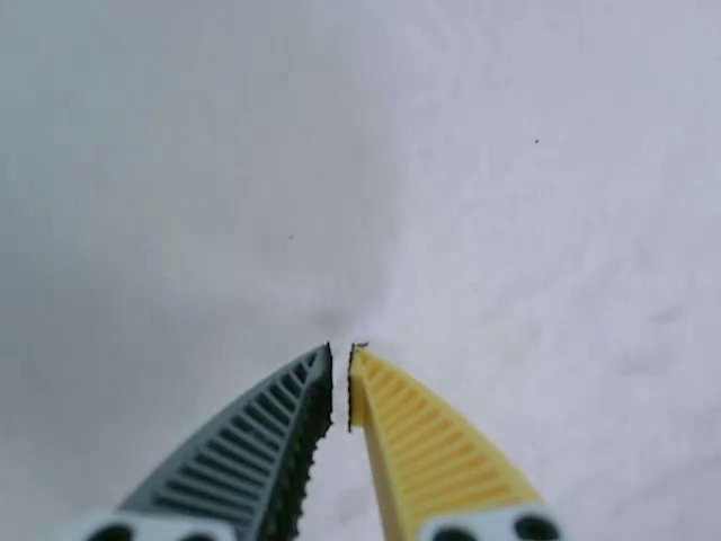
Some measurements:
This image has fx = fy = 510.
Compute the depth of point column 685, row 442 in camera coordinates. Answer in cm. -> 16.3
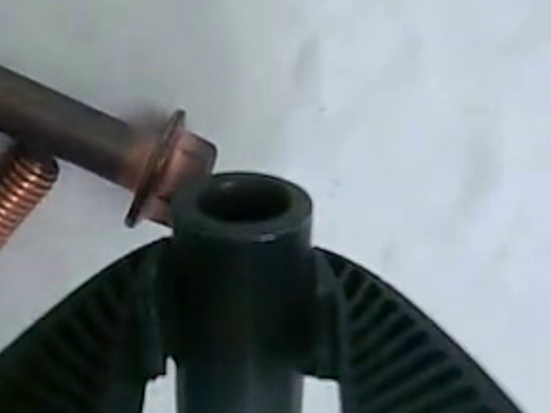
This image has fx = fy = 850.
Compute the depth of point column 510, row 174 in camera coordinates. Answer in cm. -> 15.0
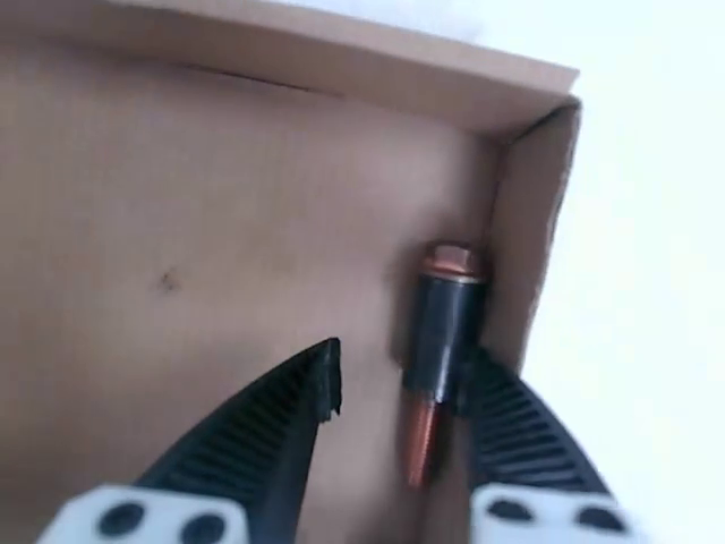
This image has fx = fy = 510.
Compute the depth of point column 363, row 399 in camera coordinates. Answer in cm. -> 16.0
